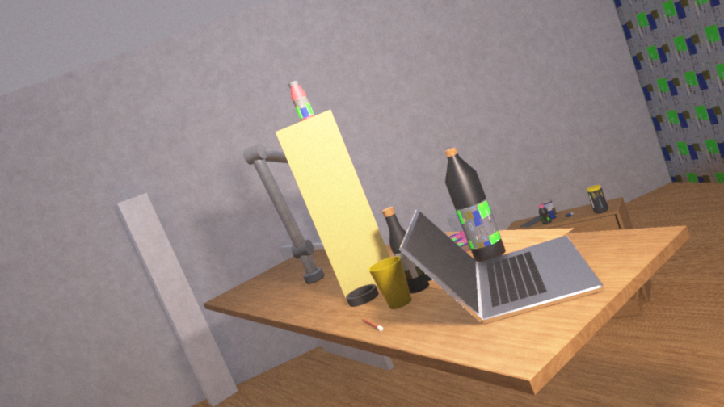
**The laptop seen at <502, 274> closer than 90 centimetres to the lens? Reply YES or NO.**
NO

**Need to know the nearer one: the cup seen at <392, 282> or the spot at <332, 277>.**
the cup seen at <392, 282>

**The cup seen at <392, 282> and the bottle seen at <300, 102>: distance? No need to be exact. Say it as you would aloud.**
sixty-five centimetres

**How long would a straight line from the spot at <482, 212> to the laptop seen at <502, 274> be? No need to be exact. Say it as you would aloud.**
twenty-one centimetres

**Next, the distance between the spot at <332, 277> and the spot at <556, 241>. No need to be exact. Say it as you would aloud.**
eighty-five centimetres

**What's the range from the camera to the bottle seen at <300, 102>? No need to be exact. Say it as you would aloud.**
one hundred fifty-three centimetres

**So how far away from us is the spot at <399, 393> in this picture? No need to be exact. Say it as you would aloud.**
two hundred sixty-eight centimetres

